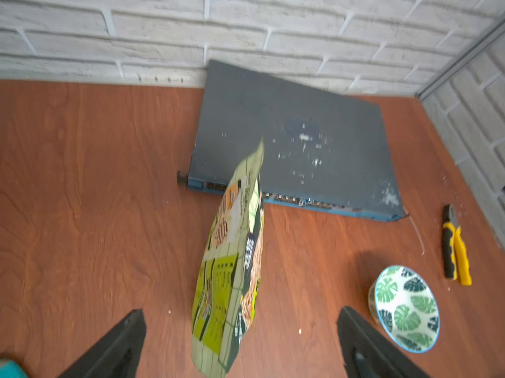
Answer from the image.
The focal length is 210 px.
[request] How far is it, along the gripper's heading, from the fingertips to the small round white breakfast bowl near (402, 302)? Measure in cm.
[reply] About 20.6 centimeters.
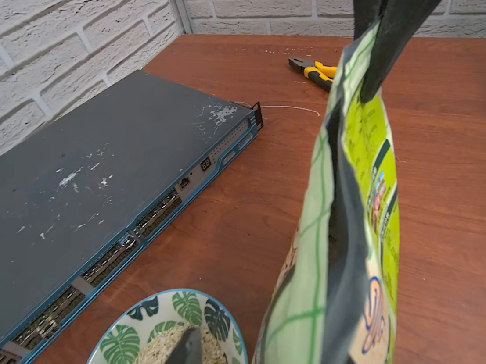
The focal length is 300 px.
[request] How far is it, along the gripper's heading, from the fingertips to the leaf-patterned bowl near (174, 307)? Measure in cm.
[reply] About 10.8 centimeters.
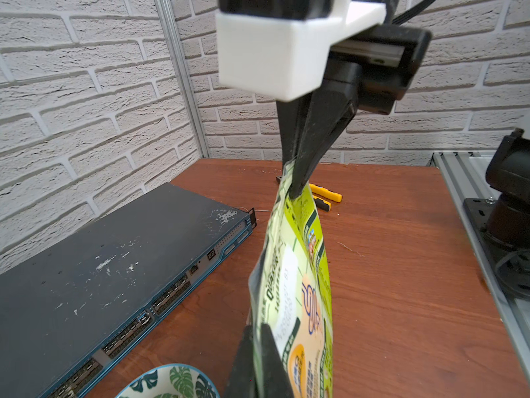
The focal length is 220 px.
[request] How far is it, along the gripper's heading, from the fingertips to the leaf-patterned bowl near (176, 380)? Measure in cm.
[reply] About 6.1 centimeters.
